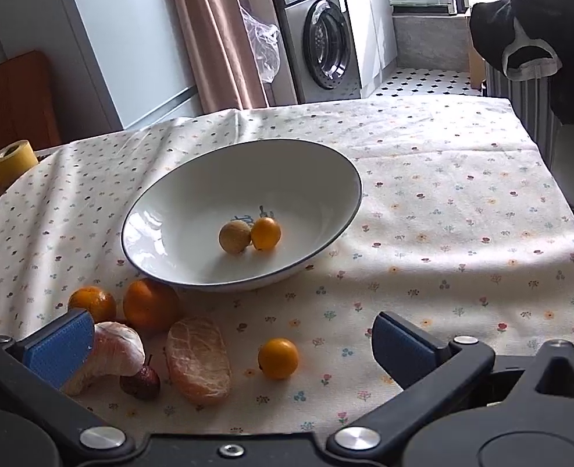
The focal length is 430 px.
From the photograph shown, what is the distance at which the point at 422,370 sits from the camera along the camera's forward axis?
4.05 inches

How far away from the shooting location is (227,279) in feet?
1.105

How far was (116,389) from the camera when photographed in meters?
0.272

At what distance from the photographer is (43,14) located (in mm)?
982

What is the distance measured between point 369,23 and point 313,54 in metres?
0.736

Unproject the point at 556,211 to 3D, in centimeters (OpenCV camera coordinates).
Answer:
(23.8, -1.6, 32.7)

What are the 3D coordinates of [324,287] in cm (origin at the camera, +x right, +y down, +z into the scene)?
(2.8, 4.0, 31.9)

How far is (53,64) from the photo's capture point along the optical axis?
3.567 ft

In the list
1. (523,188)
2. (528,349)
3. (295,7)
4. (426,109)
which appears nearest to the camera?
(528,349)

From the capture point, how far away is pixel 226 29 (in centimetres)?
131.3

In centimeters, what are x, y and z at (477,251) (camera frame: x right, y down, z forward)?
(14.7, 1.5, 31.1)

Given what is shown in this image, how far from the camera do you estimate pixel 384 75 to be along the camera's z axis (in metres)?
2.593

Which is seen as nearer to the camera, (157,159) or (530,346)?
(530,346)

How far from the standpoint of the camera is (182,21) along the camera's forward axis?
1213 millimetres

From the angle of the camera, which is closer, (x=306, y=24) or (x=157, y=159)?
(x=157, y=159)

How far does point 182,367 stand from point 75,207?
1.086 feet

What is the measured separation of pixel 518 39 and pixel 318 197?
0.985 metres

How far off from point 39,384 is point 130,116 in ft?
3.965

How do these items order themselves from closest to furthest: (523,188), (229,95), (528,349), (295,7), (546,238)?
(528,349)
(546,238)
(523,188)
(229,95)
(295,7)

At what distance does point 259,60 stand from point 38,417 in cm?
167.1

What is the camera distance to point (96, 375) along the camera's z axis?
264mm

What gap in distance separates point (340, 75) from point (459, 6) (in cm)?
114.5

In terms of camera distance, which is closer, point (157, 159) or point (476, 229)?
point (476, 229)
